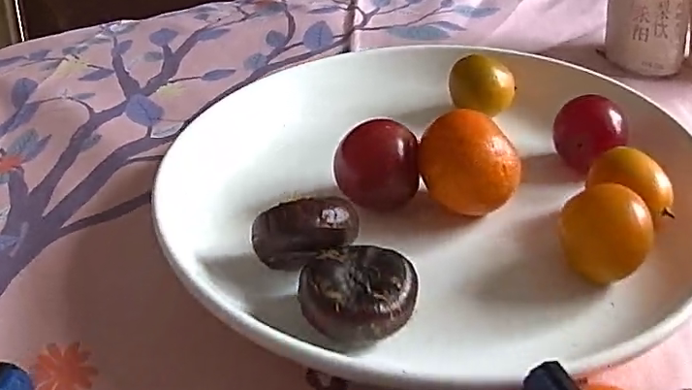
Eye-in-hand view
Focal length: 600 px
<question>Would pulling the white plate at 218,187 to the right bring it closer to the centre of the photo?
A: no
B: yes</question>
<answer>B</answer>
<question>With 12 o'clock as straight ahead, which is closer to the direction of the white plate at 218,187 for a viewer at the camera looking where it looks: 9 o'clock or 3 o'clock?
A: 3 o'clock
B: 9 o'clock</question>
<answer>B</answer>
